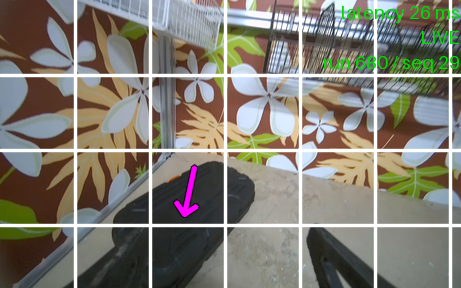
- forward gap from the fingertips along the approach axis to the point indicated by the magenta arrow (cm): 11
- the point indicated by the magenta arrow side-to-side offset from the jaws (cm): 7 left
